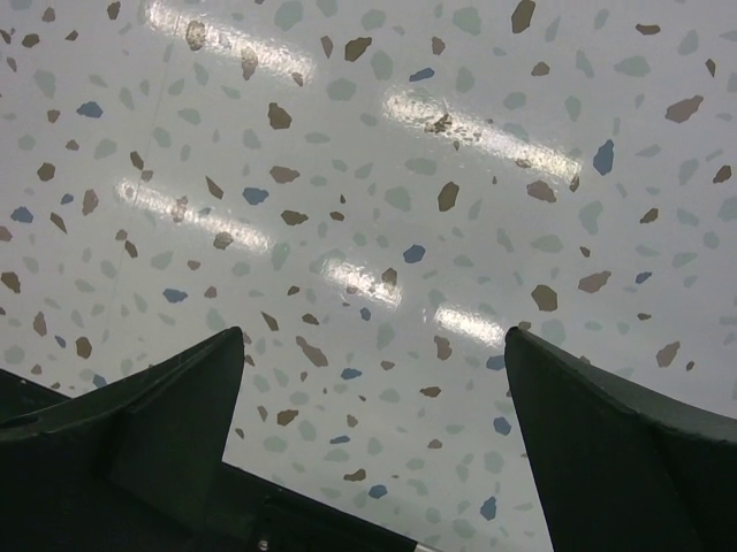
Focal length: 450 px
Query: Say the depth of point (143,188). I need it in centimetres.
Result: roughly 33.2 centimetres
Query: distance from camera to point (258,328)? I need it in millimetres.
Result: roughly 346 millimetres
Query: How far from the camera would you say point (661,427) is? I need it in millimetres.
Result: roughly 72 millimetres
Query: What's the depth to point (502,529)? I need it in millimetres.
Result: roughly 359 millimetres
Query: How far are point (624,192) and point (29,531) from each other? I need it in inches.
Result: roughly 12.9 inches
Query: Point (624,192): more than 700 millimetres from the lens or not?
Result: nope
